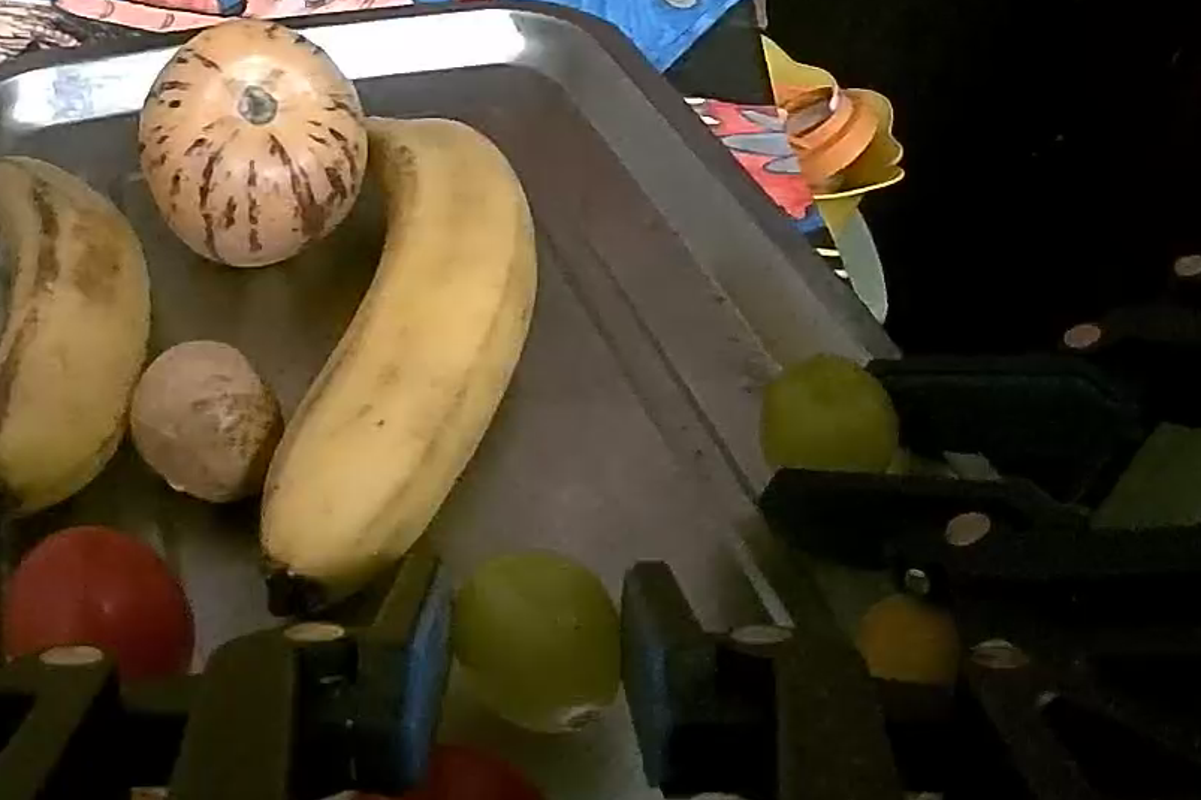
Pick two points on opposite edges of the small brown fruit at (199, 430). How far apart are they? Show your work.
True size ≈ 2.7 cm
Edge pixels: (176, 489), (233, 348)
Size in the image = √((233 - 176)² + (489 - 348)²) = 152 px
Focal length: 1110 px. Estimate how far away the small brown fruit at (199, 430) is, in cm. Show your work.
Depth = focal length × true size / size in the image = 1110 × 2.7 / 152 = 19.7 cm
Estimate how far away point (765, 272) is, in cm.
25.3
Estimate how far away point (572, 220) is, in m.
0.277
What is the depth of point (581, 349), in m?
0.242
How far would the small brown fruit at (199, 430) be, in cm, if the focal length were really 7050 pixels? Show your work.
Depth = focal length × true size / size in the image = 7050 × 2.7 / 152 = 125.2 cm
